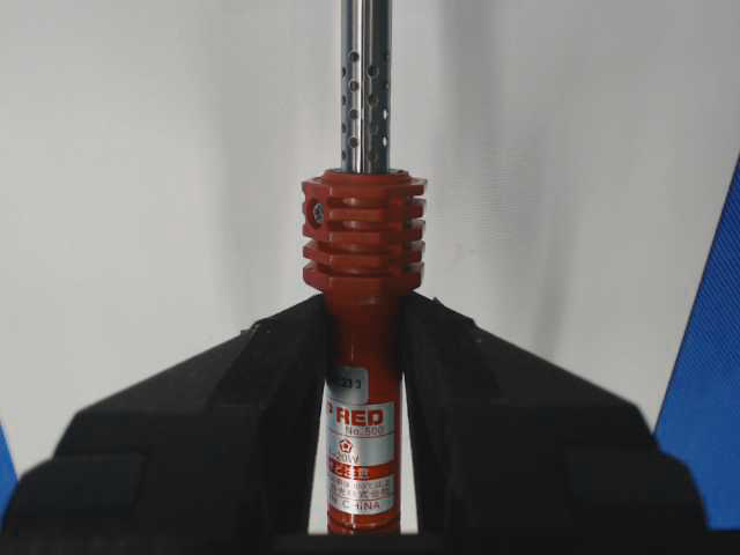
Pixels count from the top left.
Of the spot at 611,489 and the soldering iron at 363,347, the lower depth value goes to the spot at 611,489.
Looking at the spot at 356,441 and the spot at 456,137, the camera sits closer to the spot at 356,441.
The spot at 356,441 and the soldering iron at 363,347 sit about 2 cm from each other.
From the viewpoint of this photo, the spot at 190,232 is 22 cm away.
